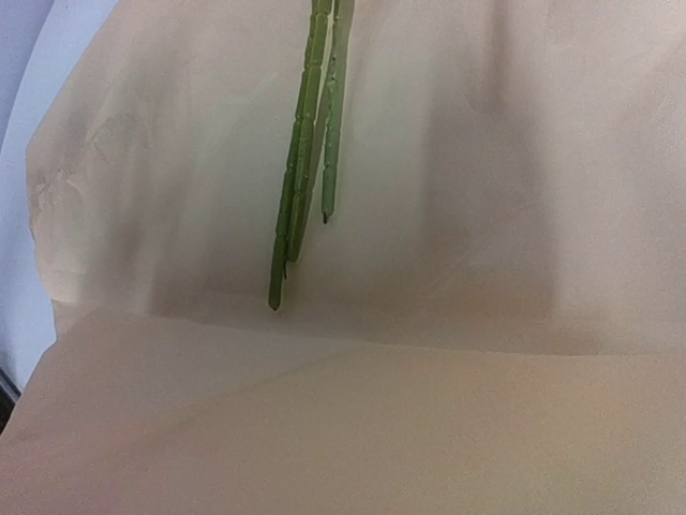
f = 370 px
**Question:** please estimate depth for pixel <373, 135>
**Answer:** Estimated at 16.2 cm.

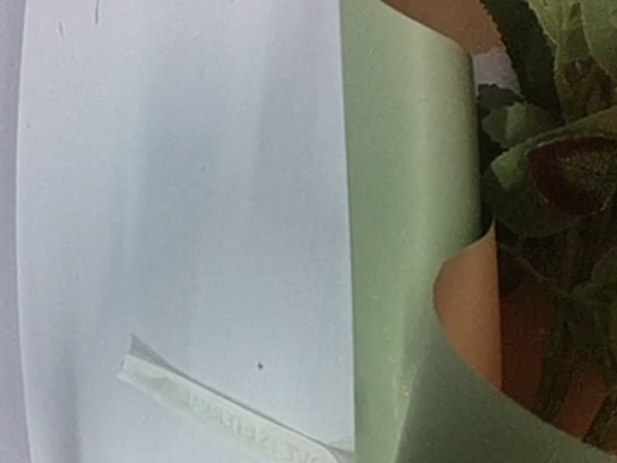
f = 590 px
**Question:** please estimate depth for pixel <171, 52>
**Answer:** Estimated at 30.3 cm.

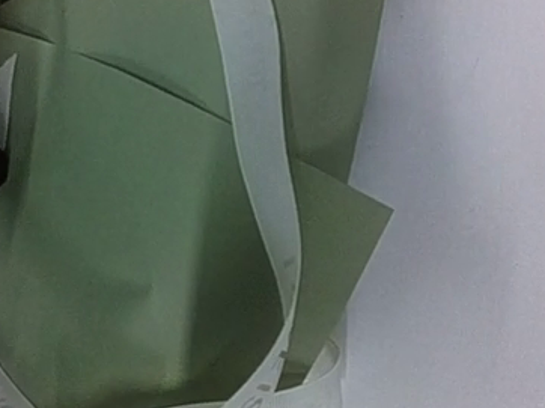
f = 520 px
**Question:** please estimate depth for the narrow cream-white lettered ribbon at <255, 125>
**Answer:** Estimated at 17.4 cm.

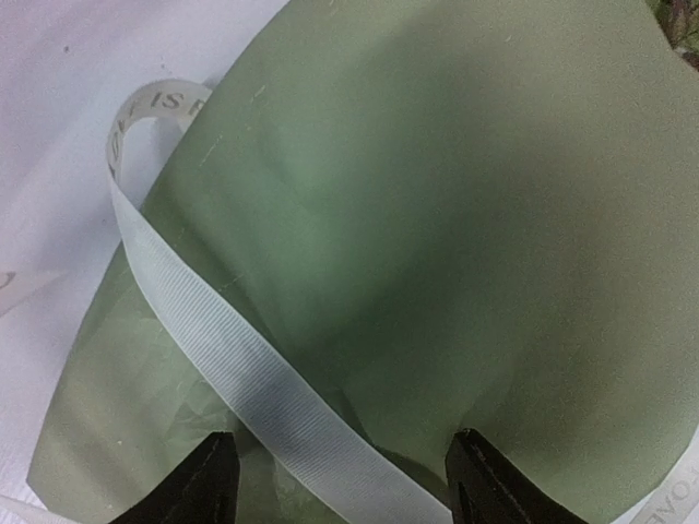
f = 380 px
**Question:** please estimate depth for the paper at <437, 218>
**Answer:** Estimated at 9.3 cm.

